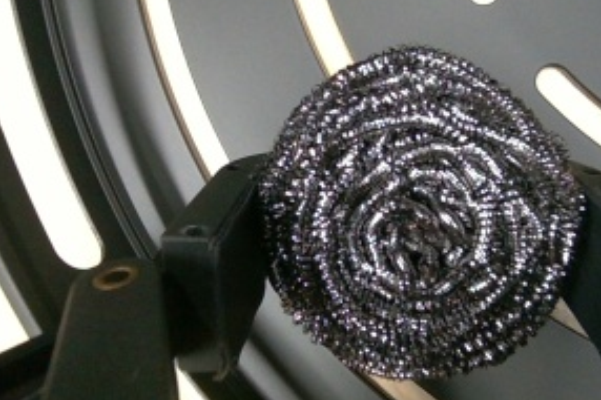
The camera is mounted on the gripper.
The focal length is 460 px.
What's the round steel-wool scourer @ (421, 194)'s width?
It's about 4.7 cm across.
